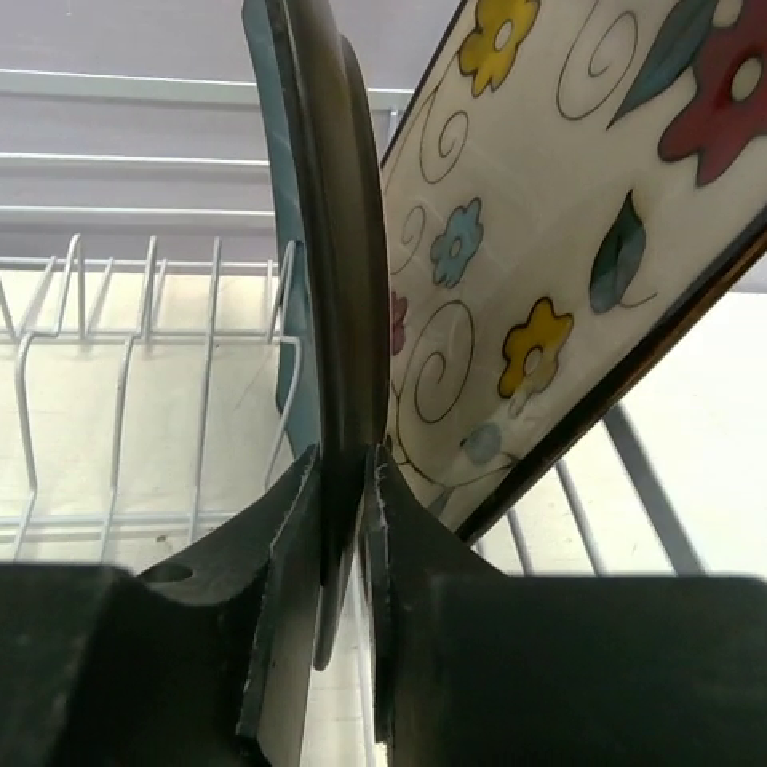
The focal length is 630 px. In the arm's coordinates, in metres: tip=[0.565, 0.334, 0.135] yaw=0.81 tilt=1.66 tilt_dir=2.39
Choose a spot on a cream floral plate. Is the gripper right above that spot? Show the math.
Cream floral plate: pixel (600, 158)
Going straight down, the gripper lands at: (344, 462)
Gap right in the picture ≈ 0.065 m
Gap up in the picture ≈ 0.073 m
Picture right, in the arm's axes = (cos(yaw), sin(yaw)) = (cos(0.81), sin(0.81)) = (0.689, 0.724)
Picture up, in the arm's axes = (-sin(yaw), cos(yaw)) = (-0.724, 0.689)
Move = gap right * picture right + gap up * picture up = 0.065 * (0.689, 0.724) + 0.073 * (-0.724, 0.689) = (-0.008, 0.097) m
Target = tip + move = (0.565, 0.334) + (-0.008, 0.097) = (0.557, 0.431) m
Length of the move = sqrt((-0.008)^2 + 0.097^2) = 0.097 m
Lined up (within 0.02 m)? 0.097 >= 0.02, so no
